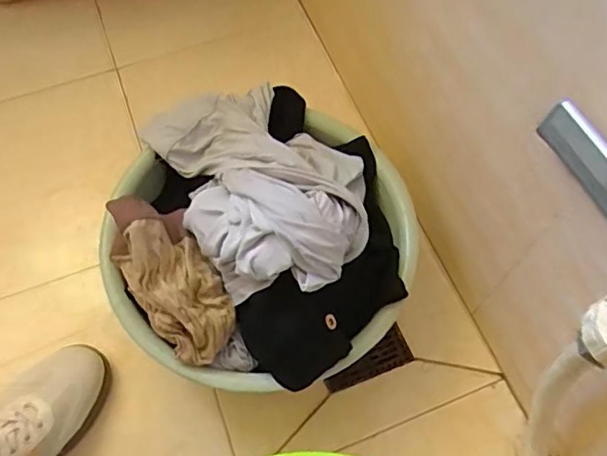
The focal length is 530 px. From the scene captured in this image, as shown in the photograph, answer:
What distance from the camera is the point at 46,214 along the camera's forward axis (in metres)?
0.715

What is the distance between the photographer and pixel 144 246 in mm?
463

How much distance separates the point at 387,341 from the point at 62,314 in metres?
0.375

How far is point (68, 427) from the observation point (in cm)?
52.9

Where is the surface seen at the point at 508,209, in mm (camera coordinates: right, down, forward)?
(177, -16, 456)

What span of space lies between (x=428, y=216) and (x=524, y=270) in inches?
7.21

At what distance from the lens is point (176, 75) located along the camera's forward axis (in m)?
0.807

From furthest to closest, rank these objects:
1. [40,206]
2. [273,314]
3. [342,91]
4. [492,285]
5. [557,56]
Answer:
1. [342,91]
2. [40,206]
3. [492,285]
4. [273,314]
5. [557,56]

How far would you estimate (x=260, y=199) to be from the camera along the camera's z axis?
1.447ft

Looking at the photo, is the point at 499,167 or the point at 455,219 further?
the point at 455,219

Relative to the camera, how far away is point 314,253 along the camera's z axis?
424 millimetres

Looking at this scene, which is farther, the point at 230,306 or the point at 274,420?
the point at 274,420

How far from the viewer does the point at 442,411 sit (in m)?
0.569

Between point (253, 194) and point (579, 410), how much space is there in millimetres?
333

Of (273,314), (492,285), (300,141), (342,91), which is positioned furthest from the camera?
(342,91)

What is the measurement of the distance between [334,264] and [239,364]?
13.6 cm

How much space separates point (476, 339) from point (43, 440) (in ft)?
1.516

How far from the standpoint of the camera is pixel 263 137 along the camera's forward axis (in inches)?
20.58

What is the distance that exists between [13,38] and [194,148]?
0.527 metres

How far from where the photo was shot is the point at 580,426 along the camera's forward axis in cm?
46.1

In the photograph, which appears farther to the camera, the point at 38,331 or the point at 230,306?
the point at 38,331

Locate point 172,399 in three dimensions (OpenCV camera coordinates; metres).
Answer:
(-0.140, 0.183, 0.569)

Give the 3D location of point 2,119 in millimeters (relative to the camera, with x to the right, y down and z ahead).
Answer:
(-434, -157, 769)
